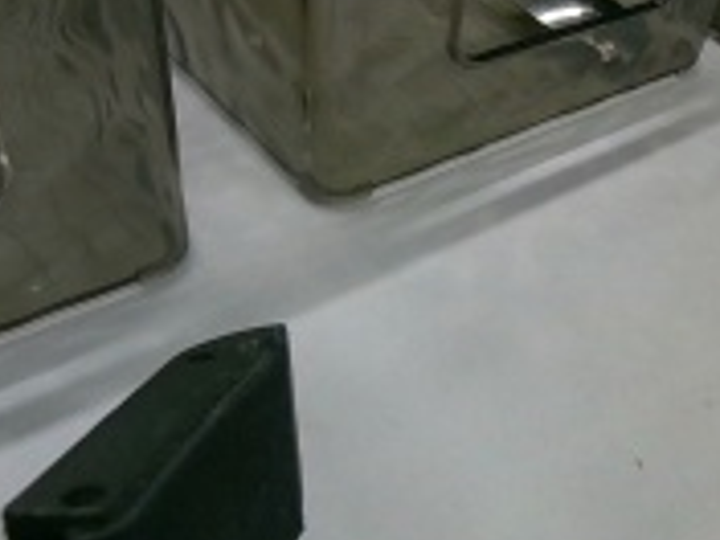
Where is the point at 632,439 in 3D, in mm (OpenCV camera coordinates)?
(56, 35, 176)

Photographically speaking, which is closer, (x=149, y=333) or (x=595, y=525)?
(x=595, y=525)

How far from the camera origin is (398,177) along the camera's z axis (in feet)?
0.772

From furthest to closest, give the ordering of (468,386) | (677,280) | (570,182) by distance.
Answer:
(570,182) > (677,280) > (468,386)

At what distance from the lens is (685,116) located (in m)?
0.266

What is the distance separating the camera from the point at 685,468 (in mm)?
171

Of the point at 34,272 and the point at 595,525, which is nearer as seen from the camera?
the point at 595,525

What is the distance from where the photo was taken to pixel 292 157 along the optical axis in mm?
227

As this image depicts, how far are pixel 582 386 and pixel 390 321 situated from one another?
45 mm

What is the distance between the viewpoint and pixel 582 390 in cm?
18.6

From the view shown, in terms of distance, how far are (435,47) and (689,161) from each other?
0.296ft

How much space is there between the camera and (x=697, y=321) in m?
0.201

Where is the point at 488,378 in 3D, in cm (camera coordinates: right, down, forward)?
(2.8, 2.3, 18.8)

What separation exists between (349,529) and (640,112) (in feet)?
0.544

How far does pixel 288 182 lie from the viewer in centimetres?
23.3

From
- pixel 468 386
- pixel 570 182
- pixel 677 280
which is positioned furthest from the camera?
pixel 570 182

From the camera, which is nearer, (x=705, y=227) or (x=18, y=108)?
(x=18, y=108)

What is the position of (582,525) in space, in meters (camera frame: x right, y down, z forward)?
(0.042, 0.049, 0.162)

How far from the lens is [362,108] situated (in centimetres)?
21.0

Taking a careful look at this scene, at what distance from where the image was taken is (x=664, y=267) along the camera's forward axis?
0.216 metres

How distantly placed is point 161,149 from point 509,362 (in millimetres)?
82

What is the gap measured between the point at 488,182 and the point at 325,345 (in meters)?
0.071

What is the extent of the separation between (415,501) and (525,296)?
0.201ft
